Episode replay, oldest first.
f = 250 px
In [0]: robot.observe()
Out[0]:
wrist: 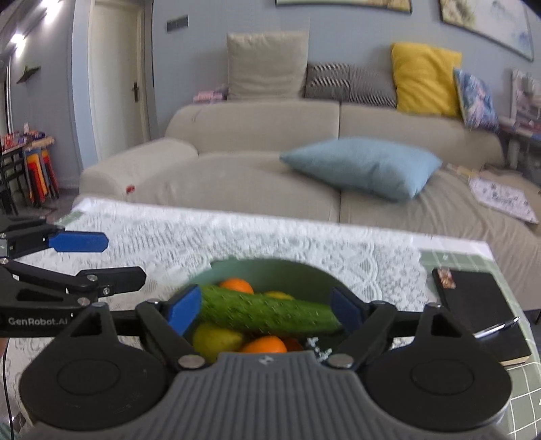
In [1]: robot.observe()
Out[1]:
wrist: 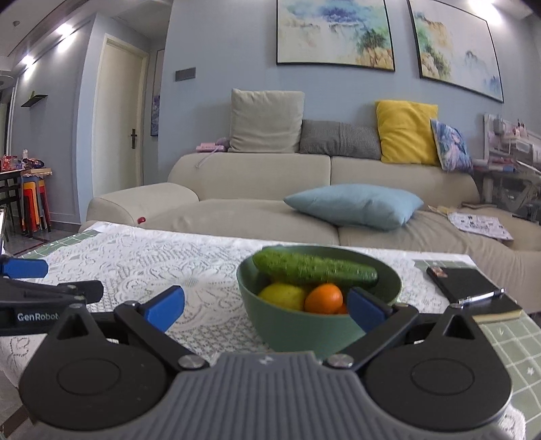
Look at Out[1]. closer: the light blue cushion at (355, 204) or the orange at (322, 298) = orange
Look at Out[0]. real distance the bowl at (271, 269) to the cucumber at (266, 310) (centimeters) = 8.5
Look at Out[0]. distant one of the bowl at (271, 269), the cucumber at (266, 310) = bowl
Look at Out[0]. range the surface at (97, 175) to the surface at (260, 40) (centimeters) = 105.3
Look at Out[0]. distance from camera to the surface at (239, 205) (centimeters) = 65.4
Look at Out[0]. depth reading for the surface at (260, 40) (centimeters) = 108.9
